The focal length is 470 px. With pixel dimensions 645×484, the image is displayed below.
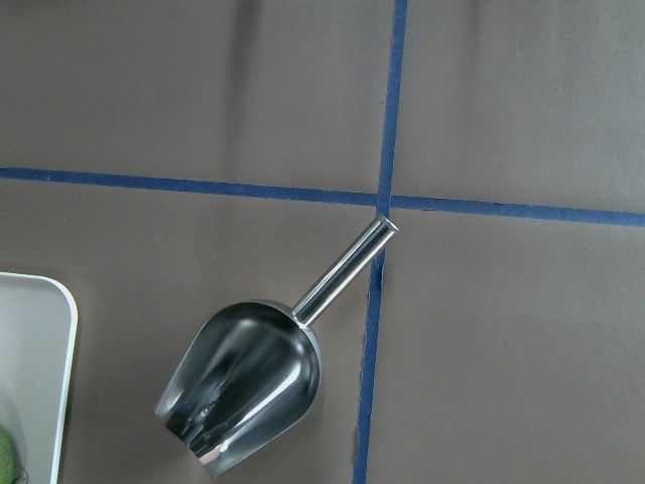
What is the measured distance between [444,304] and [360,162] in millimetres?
131

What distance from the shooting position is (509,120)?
0.369m

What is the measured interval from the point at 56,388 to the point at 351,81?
0.352 meters

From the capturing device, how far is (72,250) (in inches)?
15.65

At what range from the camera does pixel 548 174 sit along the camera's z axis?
364 millimetres

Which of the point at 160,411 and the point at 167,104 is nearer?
the point at 160,411

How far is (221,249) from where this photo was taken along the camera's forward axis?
1.266ft

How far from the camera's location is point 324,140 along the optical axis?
15.08 inches

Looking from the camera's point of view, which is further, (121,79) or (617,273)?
(121,79)

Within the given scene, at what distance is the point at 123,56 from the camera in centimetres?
40.5

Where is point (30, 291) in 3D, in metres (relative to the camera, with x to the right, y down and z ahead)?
(-0.249, 0.044, 0.394)

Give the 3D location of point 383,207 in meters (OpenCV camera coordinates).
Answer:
(0.048, -0.027, 0.375)

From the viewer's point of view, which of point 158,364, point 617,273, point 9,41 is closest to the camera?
point 617,273

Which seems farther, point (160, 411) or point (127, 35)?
point (127, 35)

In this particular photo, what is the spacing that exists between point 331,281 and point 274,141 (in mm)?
135

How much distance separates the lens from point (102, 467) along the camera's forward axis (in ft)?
1.254

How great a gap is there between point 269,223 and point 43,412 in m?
0.245

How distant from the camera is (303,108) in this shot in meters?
0.387

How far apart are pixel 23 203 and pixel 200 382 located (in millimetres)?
226

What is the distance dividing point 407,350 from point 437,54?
239 millimetres

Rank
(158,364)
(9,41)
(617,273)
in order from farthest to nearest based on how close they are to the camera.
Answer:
1. (9,41)
2. (158,364)
3. (617,273)

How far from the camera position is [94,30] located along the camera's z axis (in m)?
0.410

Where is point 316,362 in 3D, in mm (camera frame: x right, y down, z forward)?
(-5, 88, 336)
